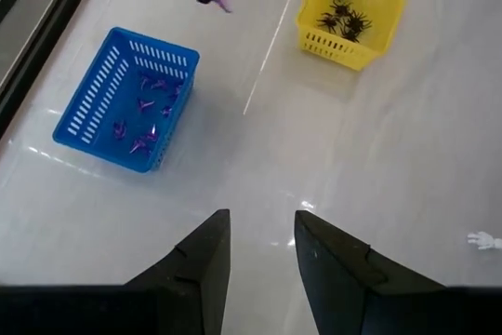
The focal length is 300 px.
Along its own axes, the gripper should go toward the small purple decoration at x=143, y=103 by 5 in to the left and 0 in up.
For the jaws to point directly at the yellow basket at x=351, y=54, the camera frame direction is up.
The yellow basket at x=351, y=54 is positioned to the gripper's right.
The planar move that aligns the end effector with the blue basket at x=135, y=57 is 6 in to the left and 2 in up.
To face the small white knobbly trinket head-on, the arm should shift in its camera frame down.
